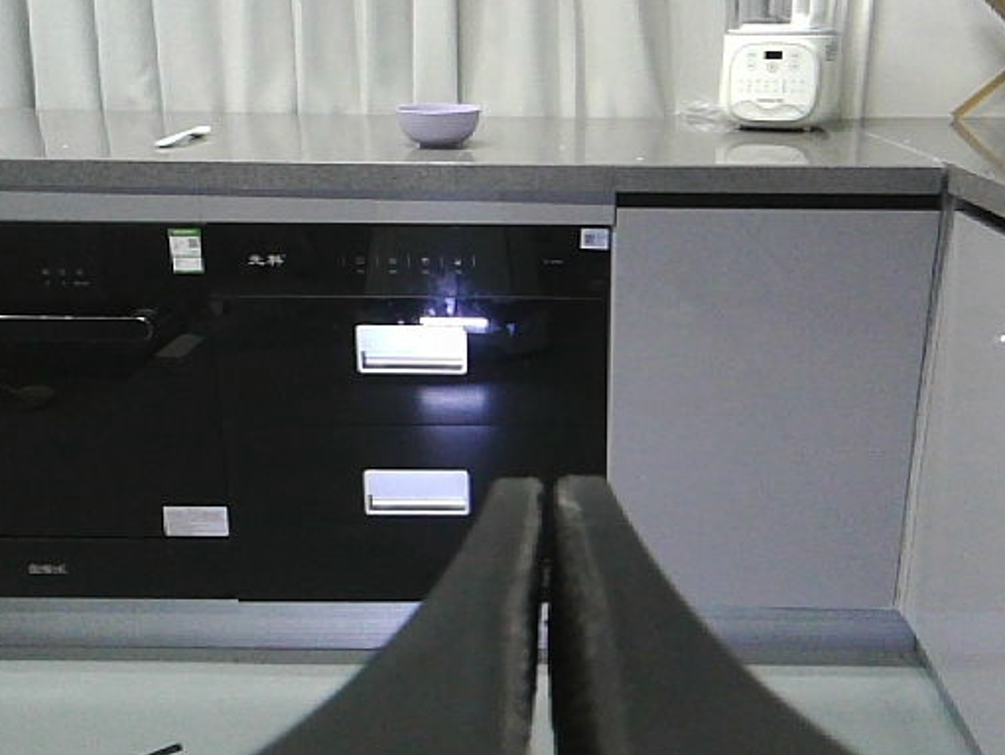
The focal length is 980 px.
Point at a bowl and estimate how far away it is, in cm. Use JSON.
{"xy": [432, 125], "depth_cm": 146.0}
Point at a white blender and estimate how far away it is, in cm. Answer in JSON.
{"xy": [779, 75], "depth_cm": 168.0}
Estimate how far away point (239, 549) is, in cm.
156.4
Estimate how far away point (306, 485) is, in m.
1.529
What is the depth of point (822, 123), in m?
1.870
